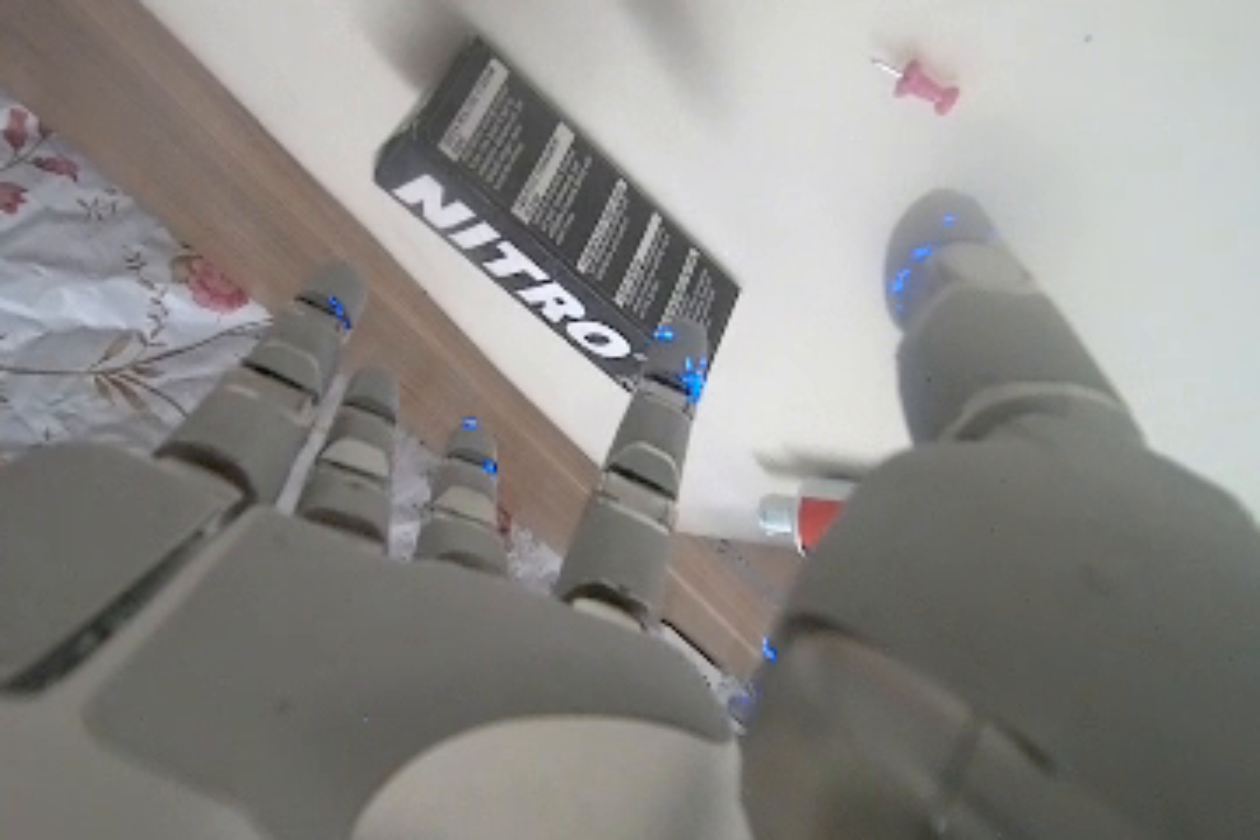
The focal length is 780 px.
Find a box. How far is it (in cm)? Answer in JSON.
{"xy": [495, 173], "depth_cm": 24.2}
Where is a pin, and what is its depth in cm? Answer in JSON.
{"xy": [915, 85], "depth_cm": 19.2}
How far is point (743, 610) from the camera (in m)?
0.67
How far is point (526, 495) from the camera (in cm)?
67.7
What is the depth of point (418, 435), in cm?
68.5
